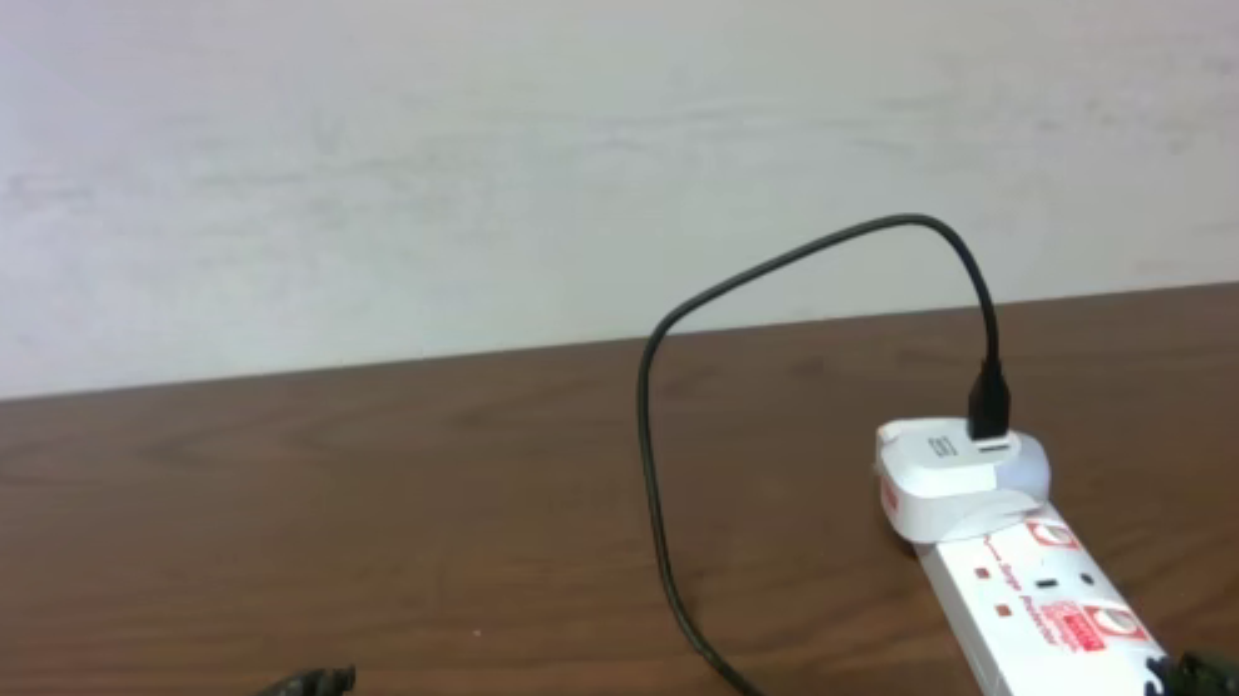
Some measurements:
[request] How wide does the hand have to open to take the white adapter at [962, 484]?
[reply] approx. 7.0 cm
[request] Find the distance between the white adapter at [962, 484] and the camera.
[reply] approx. 33.7 cm
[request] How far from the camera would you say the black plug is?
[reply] approx. 34.5 cm
